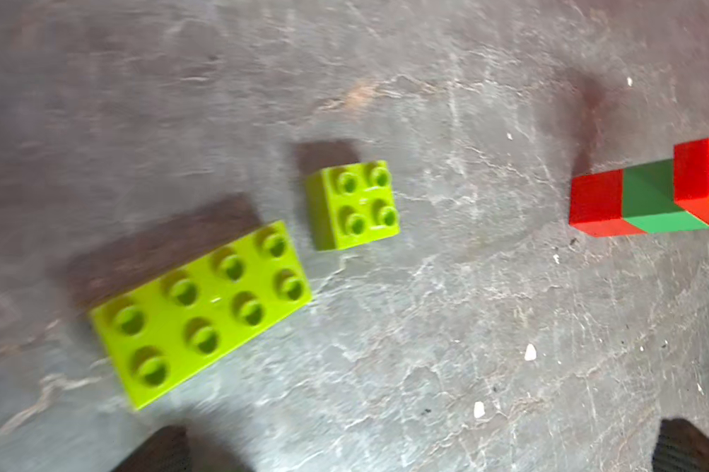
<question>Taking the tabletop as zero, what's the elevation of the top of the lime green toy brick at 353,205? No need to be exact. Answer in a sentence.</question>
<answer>It reaches 1 in.</answer>
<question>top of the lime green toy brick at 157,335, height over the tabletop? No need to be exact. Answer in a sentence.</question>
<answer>It reaches 1 in.</answer>
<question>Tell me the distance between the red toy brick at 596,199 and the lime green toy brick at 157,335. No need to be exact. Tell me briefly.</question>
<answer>roughly 10 in</answer>
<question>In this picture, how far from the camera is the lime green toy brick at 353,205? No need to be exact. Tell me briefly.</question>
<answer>8 in, roughly.</answer>
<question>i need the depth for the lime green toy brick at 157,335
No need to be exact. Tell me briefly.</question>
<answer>6 in or so.</answer>
